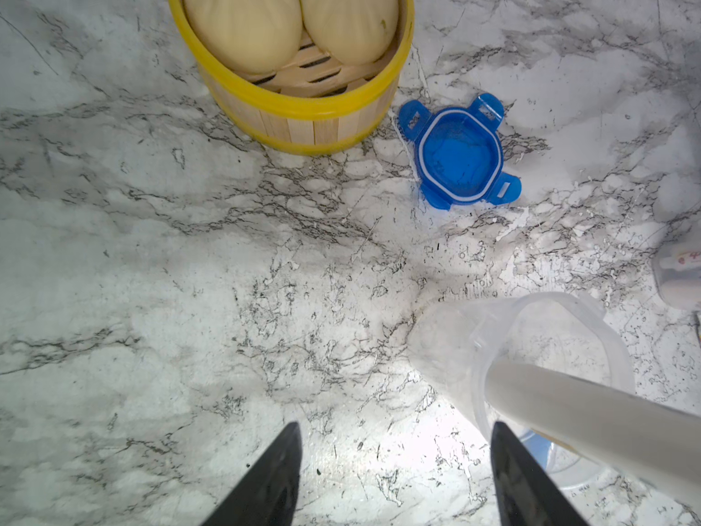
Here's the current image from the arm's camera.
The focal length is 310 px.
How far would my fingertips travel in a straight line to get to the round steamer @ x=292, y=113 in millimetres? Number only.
186

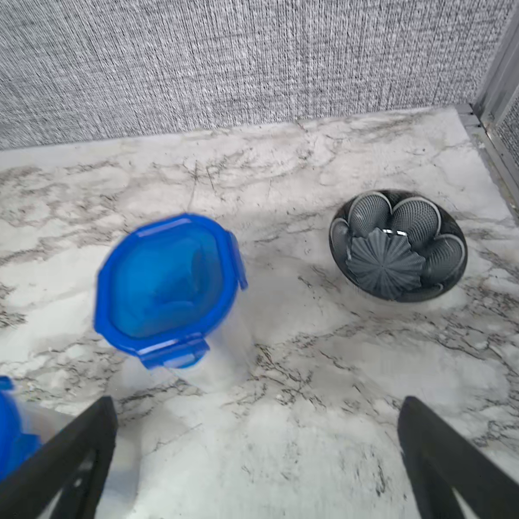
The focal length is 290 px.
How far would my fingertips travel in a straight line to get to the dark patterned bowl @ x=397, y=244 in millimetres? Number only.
258

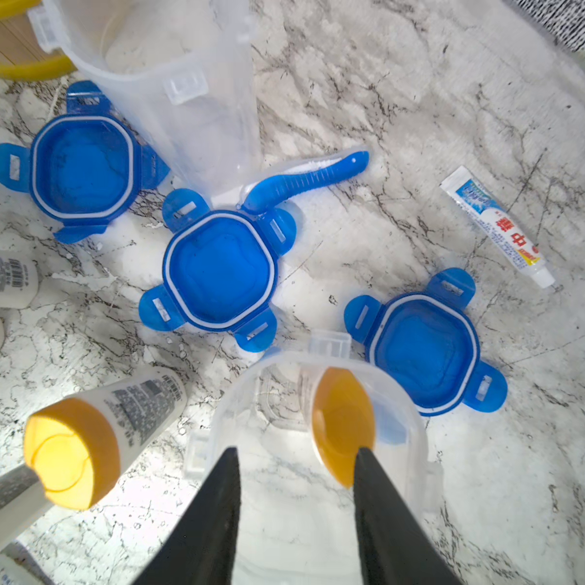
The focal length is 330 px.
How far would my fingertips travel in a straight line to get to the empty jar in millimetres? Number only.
135

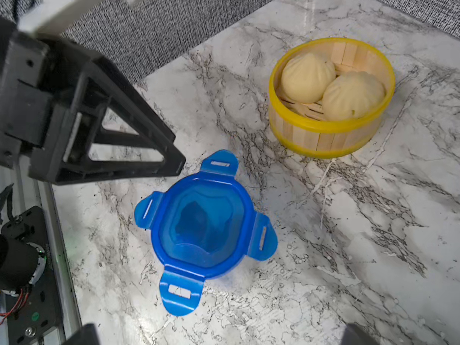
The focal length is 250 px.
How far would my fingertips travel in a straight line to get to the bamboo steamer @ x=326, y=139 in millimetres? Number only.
304

